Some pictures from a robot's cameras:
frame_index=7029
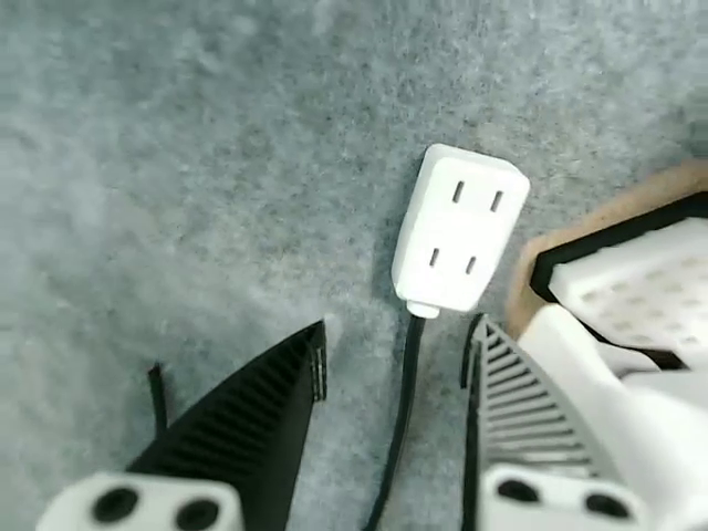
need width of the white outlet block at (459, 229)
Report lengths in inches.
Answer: Roughly 1.3 in.
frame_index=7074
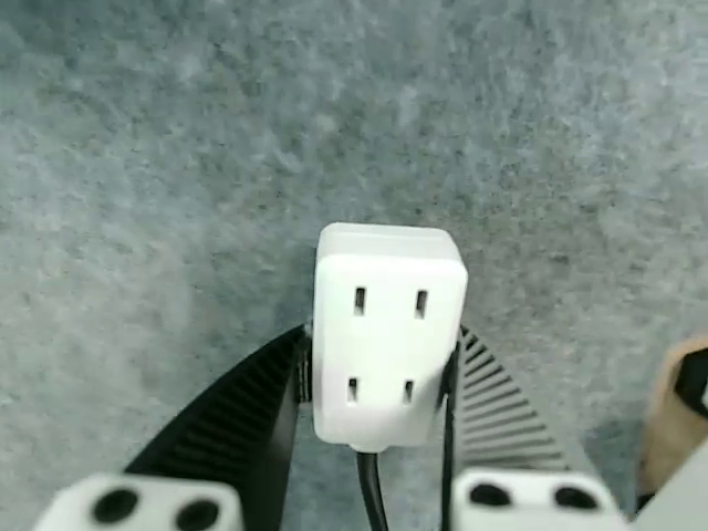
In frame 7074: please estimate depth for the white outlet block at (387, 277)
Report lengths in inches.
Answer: Roughly 4.2 in.
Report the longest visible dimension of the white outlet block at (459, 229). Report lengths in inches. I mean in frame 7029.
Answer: Roughly 2.3 in.
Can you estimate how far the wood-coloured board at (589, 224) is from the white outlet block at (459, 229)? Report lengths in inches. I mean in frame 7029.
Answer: Roughly 2.0 in.
